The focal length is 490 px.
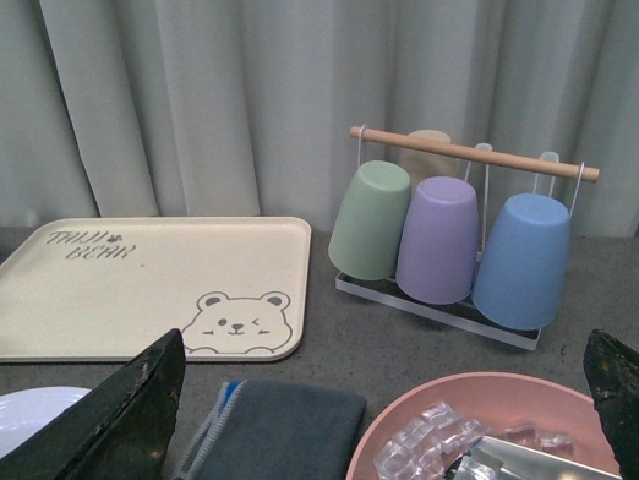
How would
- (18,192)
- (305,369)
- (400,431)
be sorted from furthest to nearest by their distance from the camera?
(18,192), (305,369), (400,431)

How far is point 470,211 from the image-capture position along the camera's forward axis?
0.424 metres

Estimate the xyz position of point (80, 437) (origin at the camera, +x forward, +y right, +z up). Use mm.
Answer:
(71, -34, -28)

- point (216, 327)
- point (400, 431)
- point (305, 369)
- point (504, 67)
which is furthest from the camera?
point (504, 67)

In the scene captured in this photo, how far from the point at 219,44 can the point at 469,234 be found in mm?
356

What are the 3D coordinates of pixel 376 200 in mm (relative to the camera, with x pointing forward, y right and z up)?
(455, 53, 37)

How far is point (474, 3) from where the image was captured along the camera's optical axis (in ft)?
1.711

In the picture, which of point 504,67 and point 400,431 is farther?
point 504,67

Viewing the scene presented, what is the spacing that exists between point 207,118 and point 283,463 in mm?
414

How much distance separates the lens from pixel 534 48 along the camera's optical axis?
1.865 ft

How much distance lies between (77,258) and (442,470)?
1.761 feet

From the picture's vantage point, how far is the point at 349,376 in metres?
0.463

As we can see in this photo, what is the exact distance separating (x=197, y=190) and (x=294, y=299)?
22.7 cm

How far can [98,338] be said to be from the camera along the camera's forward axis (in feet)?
1.695

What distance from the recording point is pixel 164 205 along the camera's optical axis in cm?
71.0

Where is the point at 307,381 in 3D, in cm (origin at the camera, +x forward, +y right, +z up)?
(45.9, -1.1, -13.2)

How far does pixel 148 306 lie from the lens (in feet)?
1.830

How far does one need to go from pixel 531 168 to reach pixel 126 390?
45.3 centimetres

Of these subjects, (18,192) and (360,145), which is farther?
(18,192)

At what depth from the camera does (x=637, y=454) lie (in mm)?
84

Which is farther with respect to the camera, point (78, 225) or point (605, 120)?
point (78, 225)

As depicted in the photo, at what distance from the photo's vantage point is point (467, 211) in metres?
0.421

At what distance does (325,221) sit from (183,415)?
0.342 metres
